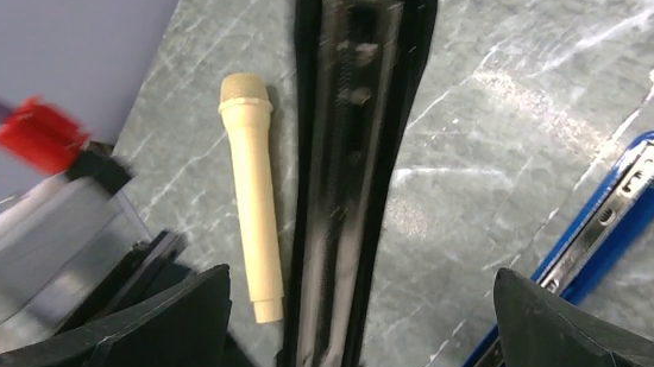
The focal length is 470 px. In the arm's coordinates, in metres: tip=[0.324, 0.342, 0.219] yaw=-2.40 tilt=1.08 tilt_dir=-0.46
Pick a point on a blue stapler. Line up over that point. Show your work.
Blue stapler: at (652, 169)
Spot straight below the gripper: (360, 277)
Gap right in the image ≈ 0.070 m
Gap up in the image ≈ 0.058 m
Image right, in the arm's axes = (cos(yaw), sin(yaw)) = (cos(-2.40), sin(-2.40)) = (-0.737, -0.675)
Image up, in the arm's axes = (-sin(yaw), cos(yaw)) = (0.675, -0.737)
Move = gap right × image right + gap up × image up = 0.070 × (-0.737, -0.675) + 0.058 × (0.675, -0.737) = (-0.012, -0.090) m
Target = tip + move = (0.324, 0.342) + (-0.012, -0.090) = (0.312, 0.252) m
Length of the move = √((-0.012)² + (-0.090)²) = 0.091 m
Lined up before moving (within 0.02 m)? 0.091 ≥ 0.02, so no
